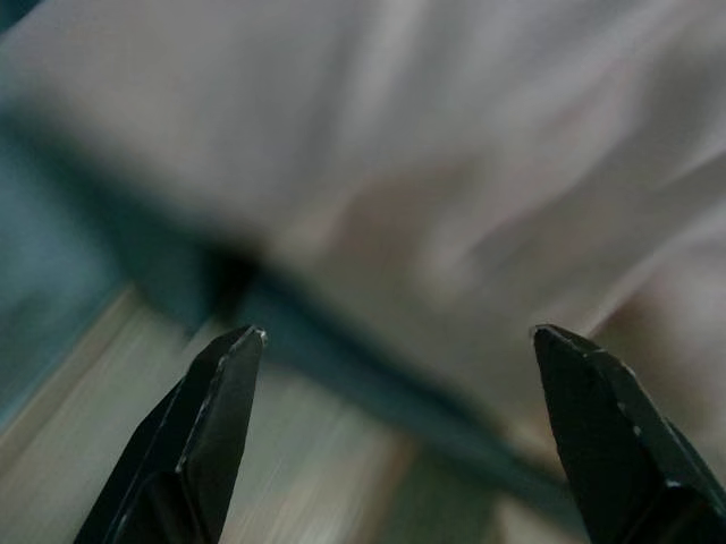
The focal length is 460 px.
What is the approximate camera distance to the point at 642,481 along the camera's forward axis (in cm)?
6.9

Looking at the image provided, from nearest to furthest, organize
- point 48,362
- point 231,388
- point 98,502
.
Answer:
point 98,502 → point 231,388 → point 48,362

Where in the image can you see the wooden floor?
[136, 408]

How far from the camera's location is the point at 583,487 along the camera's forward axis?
0.274 feet

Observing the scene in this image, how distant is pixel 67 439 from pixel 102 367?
78mm

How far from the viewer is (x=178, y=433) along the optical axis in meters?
0.071

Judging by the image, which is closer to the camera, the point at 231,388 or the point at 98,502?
the point at 98,502

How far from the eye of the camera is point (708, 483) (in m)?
0.064

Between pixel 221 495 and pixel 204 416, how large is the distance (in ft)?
0.056

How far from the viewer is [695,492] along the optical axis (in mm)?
63

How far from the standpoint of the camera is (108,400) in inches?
19.94

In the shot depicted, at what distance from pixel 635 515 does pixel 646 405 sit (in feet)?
0.056

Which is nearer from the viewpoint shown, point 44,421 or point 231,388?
point 231,388

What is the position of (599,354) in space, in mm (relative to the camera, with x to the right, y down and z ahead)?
(45, 16, 89)

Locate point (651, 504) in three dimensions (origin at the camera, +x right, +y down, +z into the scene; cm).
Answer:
(4.2, 3.5, 6.8)

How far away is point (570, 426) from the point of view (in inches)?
3.63

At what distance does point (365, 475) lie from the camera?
1.850 feet
